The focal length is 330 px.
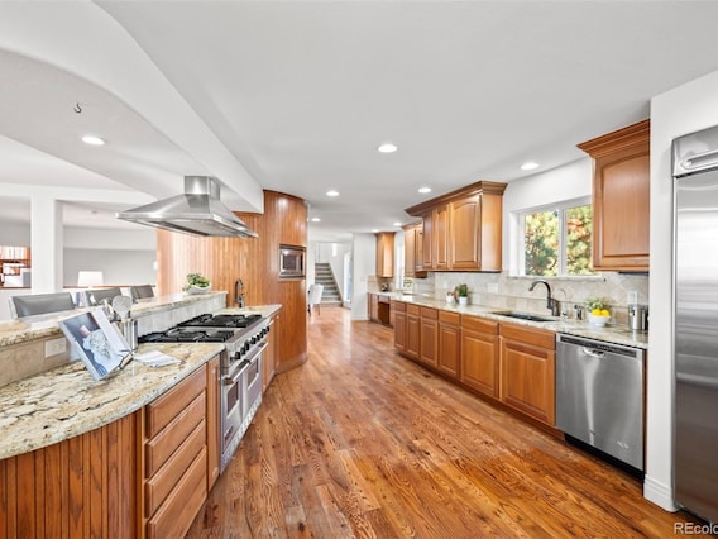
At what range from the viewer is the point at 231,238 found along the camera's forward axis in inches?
161

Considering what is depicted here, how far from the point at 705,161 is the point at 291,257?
13.0ft

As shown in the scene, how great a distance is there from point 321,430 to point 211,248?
254cm

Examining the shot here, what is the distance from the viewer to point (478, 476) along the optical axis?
7.08ft

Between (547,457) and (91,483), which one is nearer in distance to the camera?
(91,483)

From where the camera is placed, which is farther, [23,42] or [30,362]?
[30,362]

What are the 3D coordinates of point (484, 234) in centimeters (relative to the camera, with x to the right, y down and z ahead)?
(146, -41, 393)

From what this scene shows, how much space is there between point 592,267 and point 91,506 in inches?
124

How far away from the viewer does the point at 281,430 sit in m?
2.72

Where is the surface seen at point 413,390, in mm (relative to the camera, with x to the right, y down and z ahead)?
(601, 1337, 3712)

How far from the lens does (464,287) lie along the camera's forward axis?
14.7 feet

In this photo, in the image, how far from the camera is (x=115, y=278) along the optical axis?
7.94 metres

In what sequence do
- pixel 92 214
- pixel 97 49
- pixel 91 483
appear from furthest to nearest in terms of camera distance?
pixel 92 214 → pixel 97 49 → pixel 91 483

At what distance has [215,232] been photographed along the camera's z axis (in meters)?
3.21

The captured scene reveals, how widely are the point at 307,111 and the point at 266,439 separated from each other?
2.41 meters

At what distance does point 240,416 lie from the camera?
2.46m

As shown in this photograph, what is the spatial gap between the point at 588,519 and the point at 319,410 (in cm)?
208

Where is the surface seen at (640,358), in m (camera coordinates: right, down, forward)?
(1.73, 0.55, 2.10)

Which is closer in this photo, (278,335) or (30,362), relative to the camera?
(30,362)

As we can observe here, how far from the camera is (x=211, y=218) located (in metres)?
2.35

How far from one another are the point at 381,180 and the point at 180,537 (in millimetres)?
3451

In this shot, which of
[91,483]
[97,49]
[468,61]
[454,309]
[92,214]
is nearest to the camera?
[91,483]

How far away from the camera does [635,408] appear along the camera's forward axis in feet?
6.97
